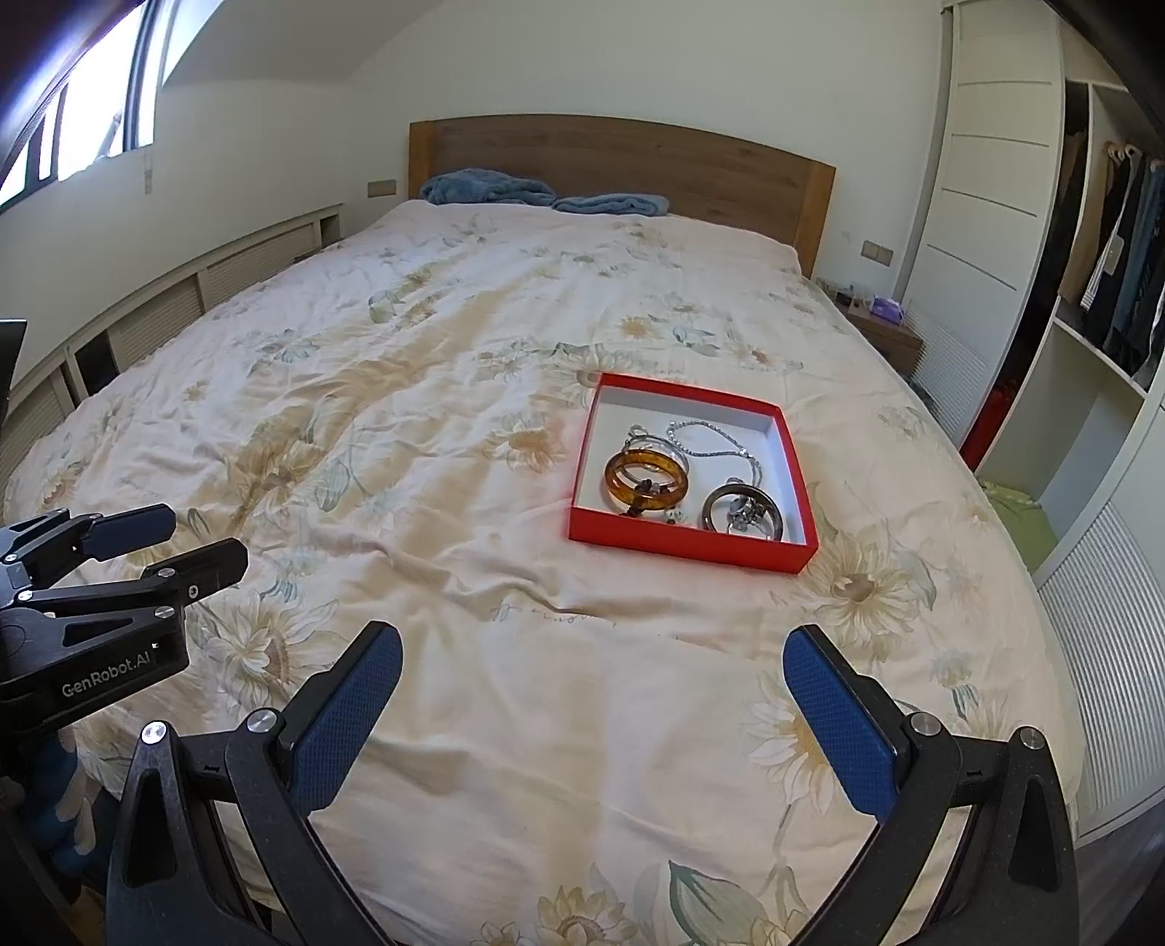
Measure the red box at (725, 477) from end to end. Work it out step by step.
Real size ≈ 21.8 cm
Edge pixels: (580, 455), (807, 490)
Apparent size = √((807 - 580)² + (490 - 455)²) = 230 px
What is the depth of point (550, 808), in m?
0.20
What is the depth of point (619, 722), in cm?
23.9
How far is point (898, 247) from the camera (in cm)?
149.8
